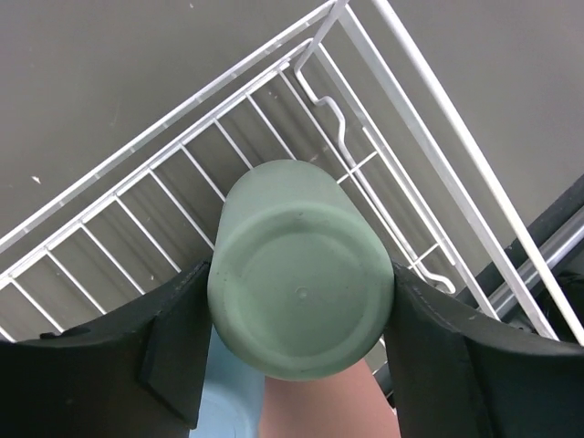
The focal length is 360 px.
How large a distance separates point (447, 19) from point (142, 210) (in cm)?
29.3

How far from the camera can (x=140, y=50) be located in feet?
0.837

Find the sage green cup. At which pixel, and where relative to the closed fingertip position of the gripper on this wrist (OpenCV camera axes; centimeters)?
[297,301], offset (-0.1, 0.7, -3.7)

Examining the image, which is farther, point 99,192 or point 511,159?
point 511,159

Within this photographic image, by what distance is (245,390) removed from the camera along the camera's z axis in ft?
0.474

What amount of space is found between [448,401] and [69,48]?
302 millimetres

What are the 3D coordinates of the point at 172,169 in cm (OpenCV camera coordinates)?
(-9.3, -3.8, 26.7)

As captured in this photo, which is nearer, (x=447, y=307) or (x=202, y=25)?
(x=447, y=307)

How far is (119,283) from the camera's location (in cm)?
26.8

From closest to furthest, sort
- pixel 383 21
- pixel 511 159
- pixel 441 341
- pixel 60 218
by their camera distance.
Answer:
pixel 441 341 < pixel 60 218 < pixel 383 21 < pixel 511 159

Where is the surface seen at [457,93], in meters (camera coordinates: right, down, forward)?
(0.139, -0.109, 0.305)

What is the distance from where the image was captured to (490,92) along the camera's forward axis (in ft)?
1.021

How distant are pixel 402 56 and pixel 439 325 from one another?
0.272 metres

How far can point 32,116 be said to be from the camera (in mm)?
246

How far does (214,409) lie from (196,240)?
0.157 meters

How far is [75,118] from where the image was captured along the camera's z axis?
25.2 cm

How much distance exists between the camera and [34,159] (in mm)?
249

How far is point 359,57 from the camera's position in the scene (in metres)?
0.286
